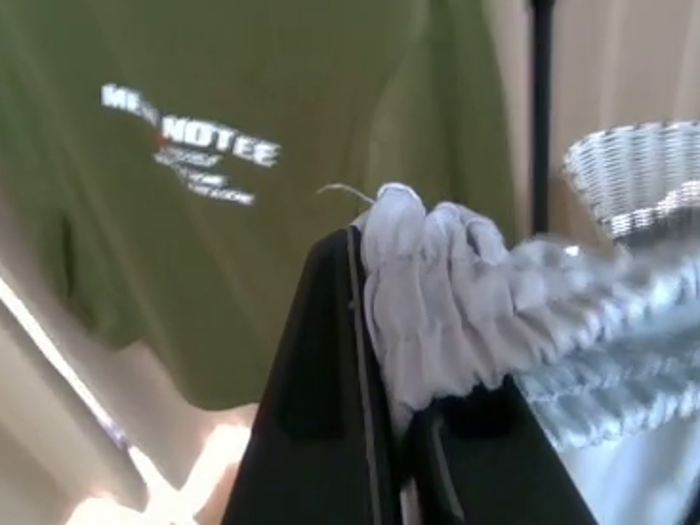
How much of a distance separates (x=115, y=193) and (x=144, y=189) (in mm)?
25

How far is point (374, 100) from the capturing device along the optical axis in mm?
351

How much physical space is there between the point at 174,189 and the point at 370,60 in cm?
19.2

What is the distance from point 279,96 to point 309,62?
3.2 centimetres

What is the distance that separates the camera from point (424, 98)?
1.150 ft

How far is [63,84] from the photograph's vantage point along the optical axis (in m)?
0.400

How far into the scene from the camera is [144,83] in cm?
38.8

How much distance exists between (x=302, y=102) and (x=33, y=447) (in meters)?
0.660

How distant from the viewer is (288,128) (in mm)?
386

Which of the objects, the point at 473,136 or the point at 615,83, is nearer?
the point at 473,136

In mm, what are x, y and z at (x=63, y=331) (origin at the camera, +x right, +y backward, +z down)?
(-333, -702, 79)

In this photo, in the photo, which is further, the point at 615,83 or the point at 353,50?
the point at 615,83

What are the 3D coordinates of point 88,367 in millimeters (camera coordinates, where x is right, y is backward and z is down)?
(-324, -747, 129)

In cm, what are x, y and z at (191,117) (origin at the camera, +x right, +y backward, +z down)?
(-10.3, -40.0, -9.5)

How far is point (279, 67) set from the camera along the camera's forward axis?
1.159 feet

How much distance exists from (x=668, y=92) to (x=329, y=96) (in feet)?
2.680

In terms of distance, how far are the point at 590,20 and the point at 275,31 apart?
2.037 ft

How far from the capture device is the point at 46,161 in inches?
18.16

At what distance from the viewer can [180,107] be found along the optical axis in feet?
1.296

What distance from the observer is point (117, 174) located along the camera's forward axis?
45.1cm
